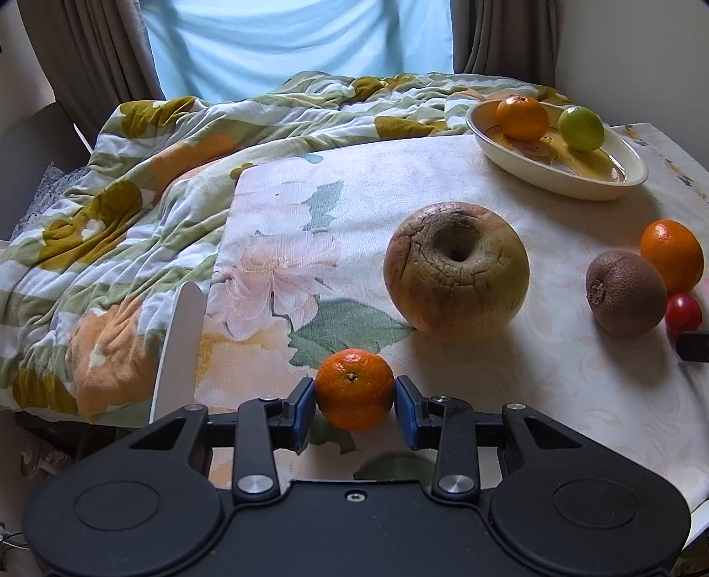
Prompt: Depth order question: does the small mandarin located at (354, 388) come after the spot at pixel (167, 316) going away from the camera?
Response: No

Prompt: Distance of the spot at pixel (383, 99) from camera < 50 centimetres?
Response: No

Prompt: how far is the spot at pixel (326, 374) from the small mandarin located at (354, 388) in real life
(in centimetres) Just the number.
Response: 1.3

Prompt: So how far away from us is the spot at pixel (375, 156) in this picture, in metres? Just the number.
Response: 0.315

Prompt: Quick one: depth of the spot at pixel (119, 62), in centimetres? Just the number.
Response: 85.8

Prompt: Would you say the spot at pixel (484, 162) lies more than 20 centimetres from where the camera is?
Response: Yes

